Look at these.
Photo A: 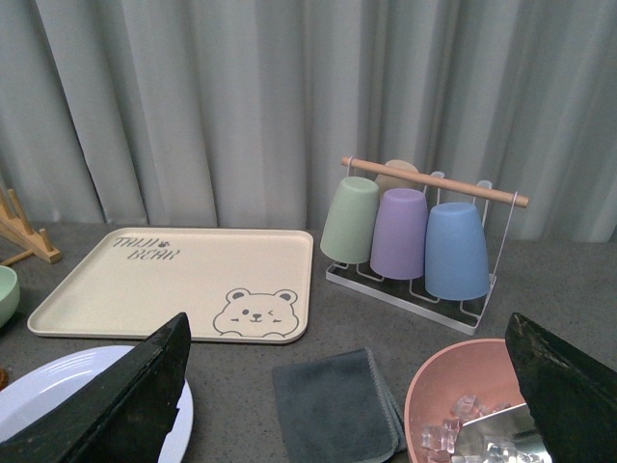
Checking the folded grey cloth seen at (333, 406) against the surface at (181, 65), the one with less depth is the folded grey cloth seen at (333, 406).
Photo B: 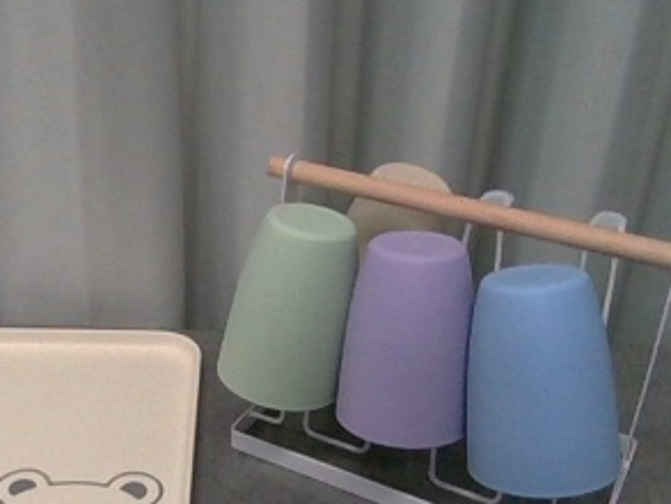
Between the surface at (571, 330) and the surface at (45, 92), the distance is 398 mm.
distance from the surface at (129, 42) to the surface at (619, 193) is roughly 378 mm
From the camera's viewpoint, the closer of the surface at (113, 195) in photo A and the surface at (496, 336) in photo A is the surface at (496, 336) in photo A.
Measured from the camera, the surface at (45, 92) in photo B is 643 mm away.
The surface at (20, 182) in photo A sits 750 mm from the camera.
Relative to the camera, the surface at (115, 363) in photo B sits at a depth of 680 mm.
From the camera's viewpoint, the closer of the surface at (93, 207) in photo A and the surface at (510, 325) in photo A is the surface at (510, 325) in photo A.
